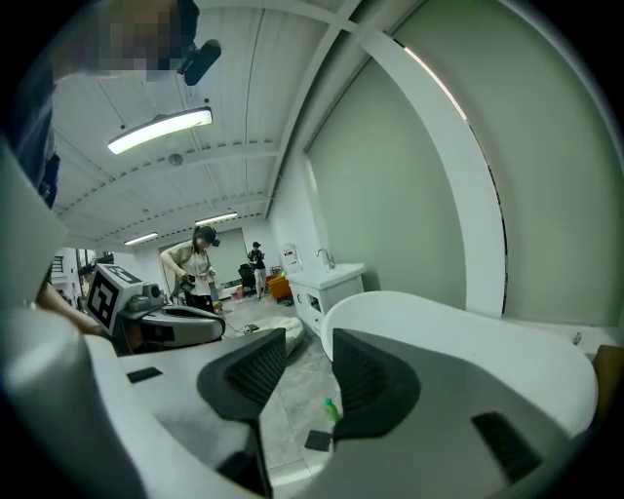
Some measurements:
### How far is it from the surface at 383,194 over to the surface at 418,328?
0.996 m

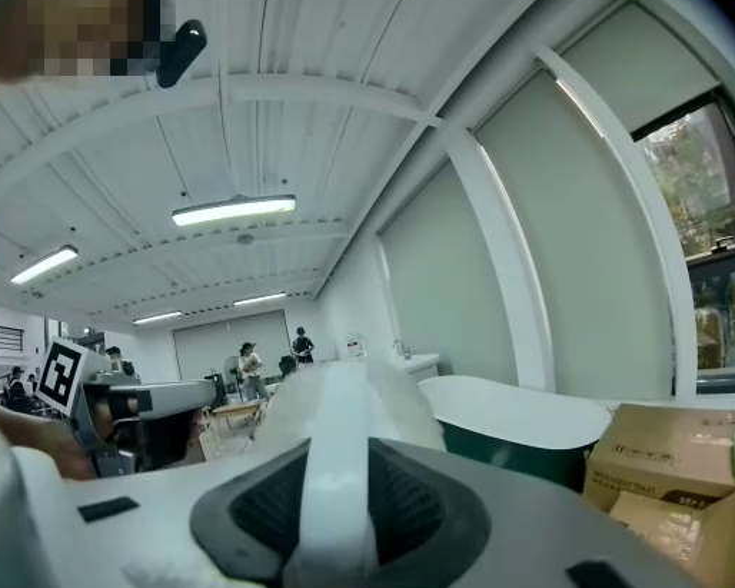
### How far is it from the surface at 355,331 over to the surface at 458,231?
2.579 m

